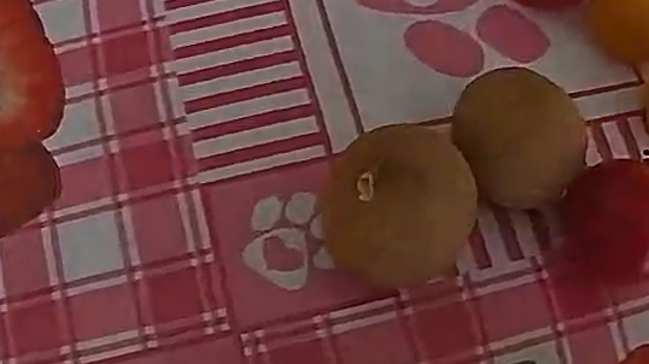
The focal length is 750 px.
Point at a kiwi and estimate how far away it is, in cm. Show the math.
Pixel: (402, 195)
Opposite edges: (365, 280), (432, 130)
Span in the image = √((432 - 365)² + (280 - 130)²) = 164 px
Actual span ≈ 2.7 cm
Depth = focal length × actual span / span in the image = 750 × 2.7 / 164 = 12.3 cm
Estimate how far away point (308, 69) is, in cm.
14.4
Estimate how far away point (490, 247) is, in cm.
13.5
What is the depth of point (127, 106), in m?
0.142
